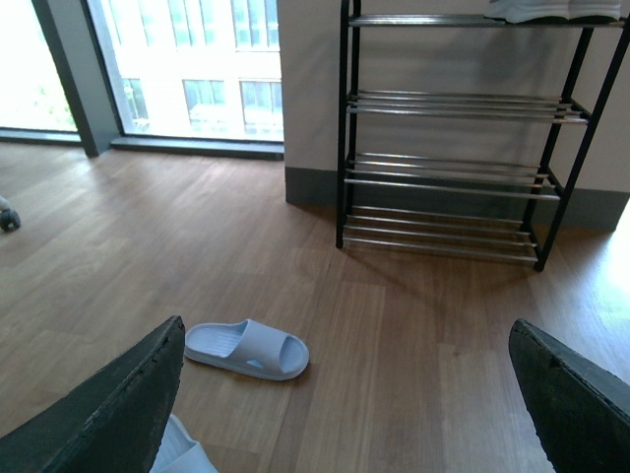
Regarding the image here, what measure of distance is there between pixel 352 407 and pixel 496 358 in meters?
0.29

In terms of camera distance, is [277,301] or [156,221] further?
[156,221]

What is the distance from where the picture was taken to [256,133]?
1730 millimetres

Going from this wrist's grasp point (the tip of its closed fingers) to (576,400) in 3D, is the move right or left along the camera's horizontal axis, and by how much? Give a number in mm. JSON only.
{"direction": "right", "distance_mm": 43}

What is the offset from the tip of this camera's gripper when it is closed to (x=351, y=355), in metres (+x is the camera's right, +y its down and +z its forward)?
(0.061, 0.191, 0.635)

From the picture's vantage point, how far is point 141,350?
3.24 inches

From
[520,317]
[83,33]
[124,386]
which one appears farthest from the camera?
[83,33]

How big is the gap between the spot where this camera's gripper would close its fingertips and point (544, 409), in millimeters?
47

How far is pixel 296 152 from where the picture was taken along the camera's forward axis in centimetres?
115.3

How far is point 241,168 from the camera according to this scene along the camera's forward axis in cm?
150.9

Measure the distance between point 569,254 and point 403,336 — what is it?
1.857ft

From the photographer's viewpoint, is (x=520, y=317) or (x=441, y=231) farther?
(x=441, y=231)

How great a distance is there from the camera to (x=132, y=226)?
1134 mm

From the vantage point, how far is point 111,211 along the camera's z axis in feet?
3.96

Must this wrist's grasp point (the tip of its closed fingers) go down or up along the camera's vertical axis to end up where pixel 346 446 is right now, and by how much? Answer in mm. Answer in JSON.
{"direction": "down", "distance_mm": 292}

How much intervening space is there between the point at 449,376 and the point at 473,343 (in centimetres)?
10.1

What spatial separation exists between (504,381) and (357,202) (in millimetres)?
675

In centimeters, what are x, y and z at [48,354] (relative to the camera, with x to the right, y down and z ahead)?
(-51.5, 21.8, 75.0)

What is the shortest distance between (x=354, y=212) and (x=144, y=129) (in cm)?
117.9

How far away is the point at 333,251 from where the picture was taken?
3.356ft

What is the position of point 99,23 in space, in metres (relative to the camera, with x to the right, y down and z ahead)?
(-0.852, -0.863, 1.536)

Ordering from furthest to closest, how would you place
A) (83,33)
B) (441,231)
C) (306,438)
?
(83,33) > (441,231) > (306,438)

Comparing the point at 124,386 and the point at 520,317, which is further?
the point at 520,317

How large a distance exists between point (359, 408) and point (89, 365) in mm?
508

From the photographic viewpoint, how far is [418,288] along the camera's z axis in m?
0.90

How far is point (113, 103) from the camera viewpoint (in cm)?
167.7

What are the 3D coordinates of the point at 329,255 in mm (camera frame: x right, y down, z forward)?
(36, 37, 1009)
